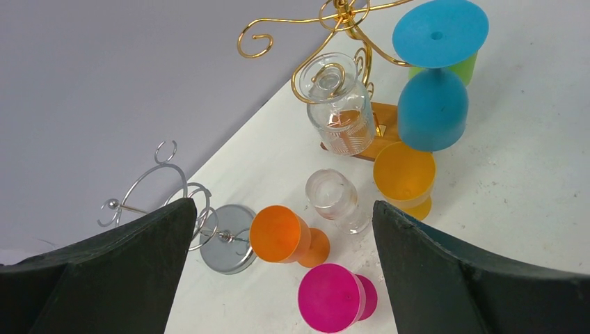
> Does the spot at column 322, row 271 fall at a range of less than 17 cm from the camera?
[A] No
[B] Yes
A
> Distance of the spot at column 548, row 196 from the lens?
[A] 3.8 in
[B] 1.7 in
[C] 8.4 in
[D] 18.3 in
D
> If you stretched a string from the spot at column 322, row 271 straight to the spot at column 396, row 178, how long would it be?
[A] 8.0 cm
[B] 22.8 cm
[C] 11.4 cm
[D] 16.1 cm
D
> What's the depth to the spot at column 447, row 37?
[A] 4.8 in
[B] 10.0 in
B
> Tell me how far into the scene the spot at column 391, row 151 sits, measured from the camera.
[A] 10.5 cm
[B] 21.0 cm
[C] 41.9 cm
C
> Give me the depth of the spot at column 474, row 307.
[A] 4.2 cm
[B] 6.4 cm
B
